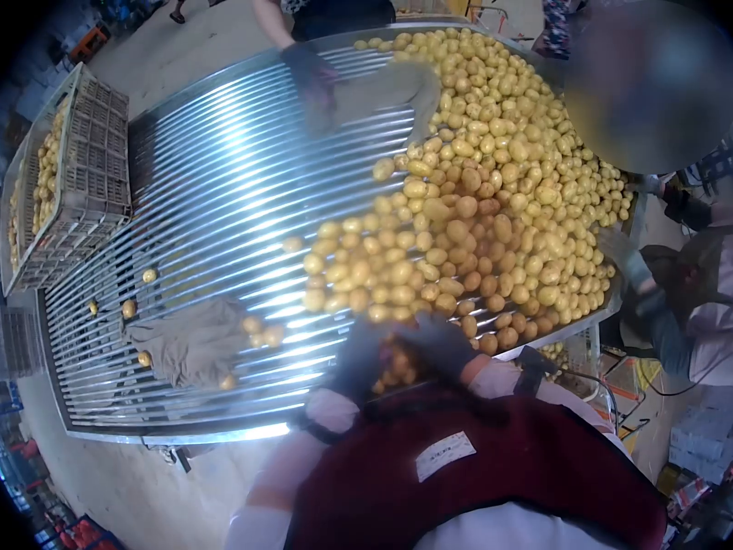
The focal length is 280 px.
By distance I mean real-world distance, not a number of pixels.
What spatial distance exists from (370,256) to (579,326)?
0.494 m

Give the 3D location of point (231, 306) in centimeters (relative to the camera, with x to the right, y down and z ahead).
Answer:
(-28.7, 6.4, 54.9)

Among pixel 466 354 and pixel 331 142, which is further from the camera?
pixel 331 142

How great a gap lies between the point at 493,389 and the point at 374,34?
94.2 cm

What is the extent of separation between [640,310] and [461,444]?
58.6 centimetres

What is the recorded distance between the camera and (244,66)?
0.596 m

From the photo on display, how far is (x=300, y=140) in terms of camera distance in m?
0.608

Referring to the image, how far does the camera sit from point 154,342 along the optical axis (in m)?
0.550

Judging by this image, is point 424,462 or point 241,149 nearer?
point 424,462

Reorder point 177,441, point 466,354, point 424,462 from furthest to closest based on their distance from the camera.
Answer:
point 177,441 → point 466,354 → point 424,462

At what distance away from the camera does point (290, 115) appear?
612 millimetres

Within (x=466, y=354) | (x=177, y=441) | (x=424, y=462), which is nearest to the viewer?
(x=424, y=462)

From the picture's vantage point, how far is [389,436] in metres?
0.302

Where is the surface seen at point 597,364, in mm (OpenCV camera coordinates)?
(805, 311, 701)

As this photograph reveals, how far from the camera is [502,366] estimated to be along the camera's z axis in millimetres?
385

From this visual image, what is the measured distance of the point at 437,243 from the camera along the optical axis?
548 millimetres

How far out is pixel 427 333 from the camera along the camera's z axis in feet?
1.479

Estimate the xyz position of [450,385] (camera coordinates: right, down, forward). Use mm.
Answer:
(136, 181, 422)

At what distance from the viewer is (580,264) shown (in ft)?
1.735

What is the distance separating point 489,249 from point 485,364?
251 millimetres

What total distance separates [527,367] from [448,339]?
5.45 inches

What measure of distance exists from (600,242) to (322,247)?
0.676 metres
